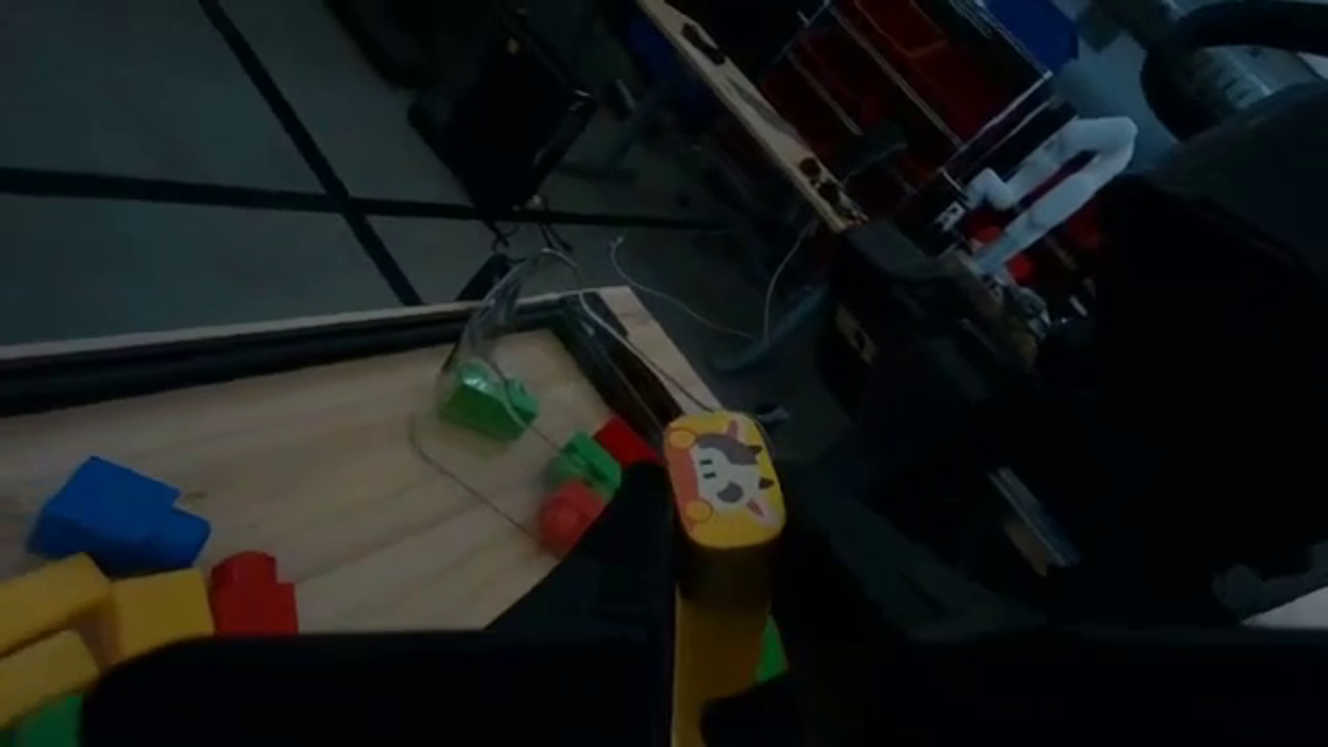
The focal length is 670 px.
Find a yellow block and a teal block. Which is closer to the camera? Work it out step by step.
Yellow block: pixel (63, 590), depth ≈ 27.0 cm
Teal block: pixel (478, 405), depth ≈ 48.6 cm
Depths: 27.0 < 48.6
Closer: yellow block
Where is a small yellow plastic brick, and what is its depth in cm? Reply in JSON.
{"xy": [48, 671], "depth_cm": 25.2}
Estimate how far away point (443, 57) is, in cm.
247.6
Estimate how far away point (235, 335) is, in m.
0.40
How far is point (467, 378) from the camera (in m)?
0.48
